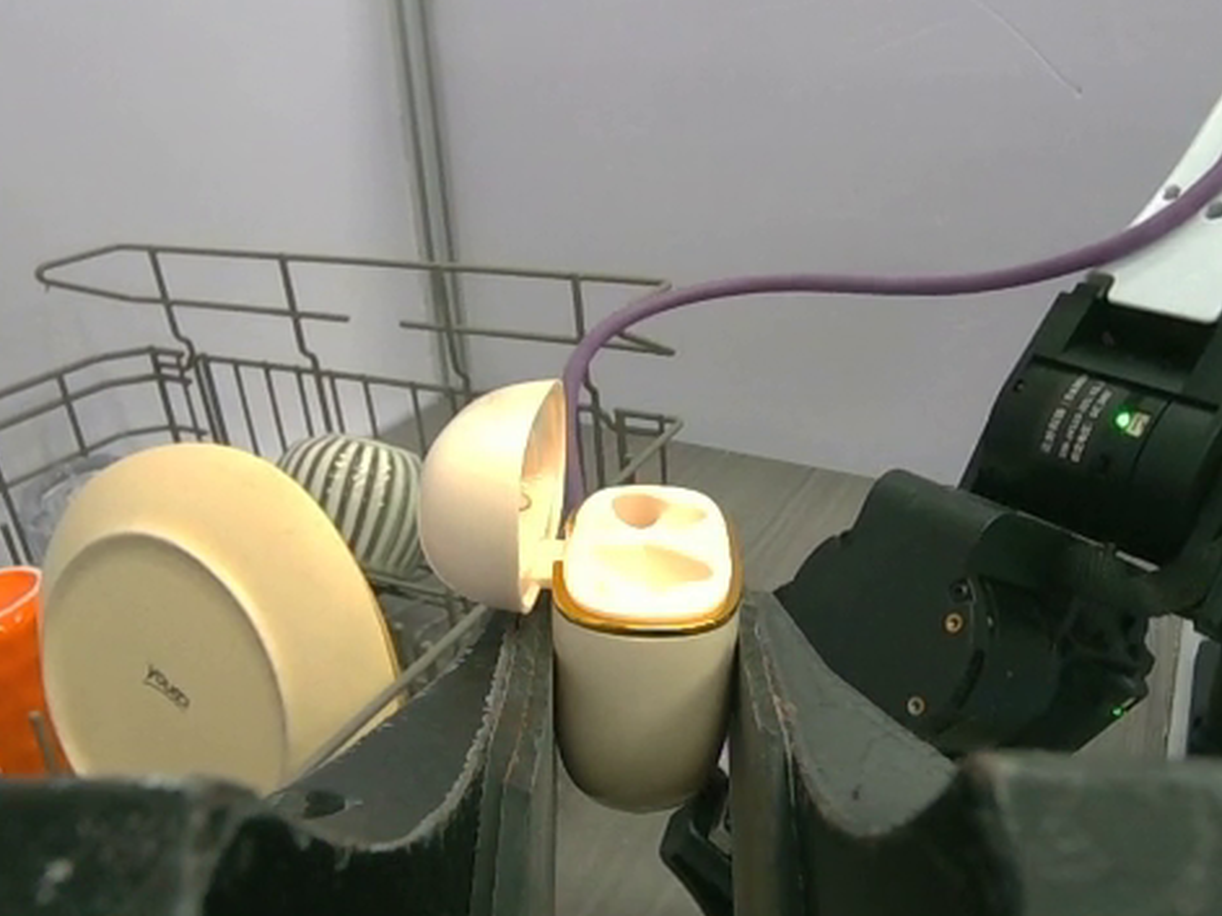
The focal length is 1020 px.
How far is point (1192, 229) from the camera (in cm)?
30.0
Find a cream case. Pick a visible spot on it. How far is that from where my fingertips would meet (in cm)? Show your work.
Where the fingertips would meet: pixel (646, 608), depth ≈ 14.9 cm
Cream case: pixel (647, 566), depth ≈ 12.0 cm
Ahead = object depth − fingertip depth = 12.0 − 14.9 = -2.9 cm
Right of the fingertips ≈ 0.1 cm
Down from the fingertips ≈ -0.8 cm
Total distance = √(ahead² + right² + down²) = √((-2.9)² + 0.1² + (-0.8)²) = 3.0 cm
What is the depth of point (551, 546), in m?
0.128
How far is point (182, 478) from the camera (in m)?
0.389
